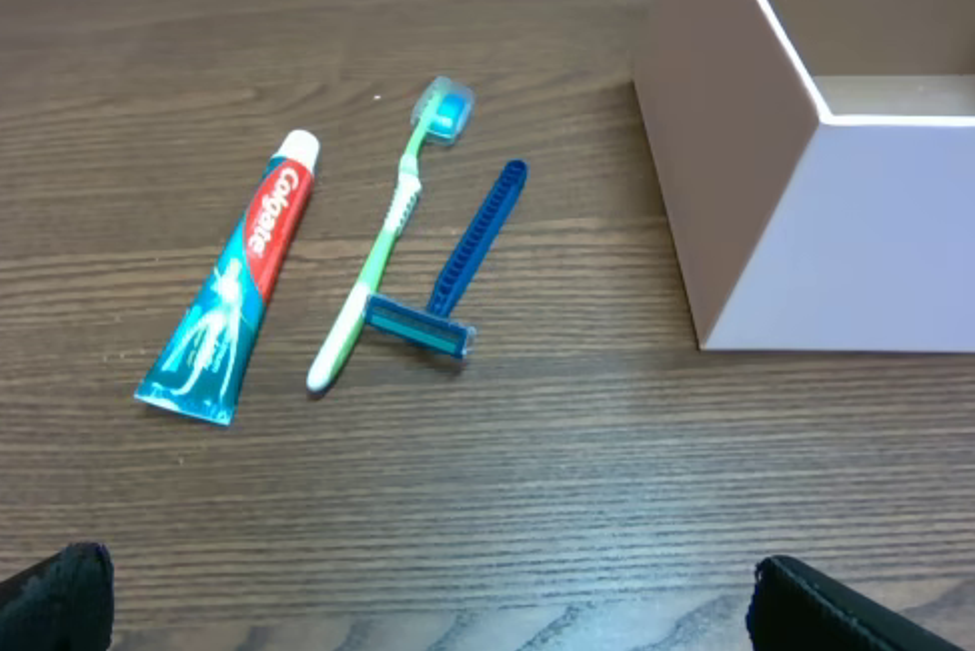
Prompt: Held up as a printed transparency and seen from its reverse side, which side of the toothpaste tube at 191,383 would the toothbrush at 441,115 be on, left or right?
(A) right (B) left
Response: B

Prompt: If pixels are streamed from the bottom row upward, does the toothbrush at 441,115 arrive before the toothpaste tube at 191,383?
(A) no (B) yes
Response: A

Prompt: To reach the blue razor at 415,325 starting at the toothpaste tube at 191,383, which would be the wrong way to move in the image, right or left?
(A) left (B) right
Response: A

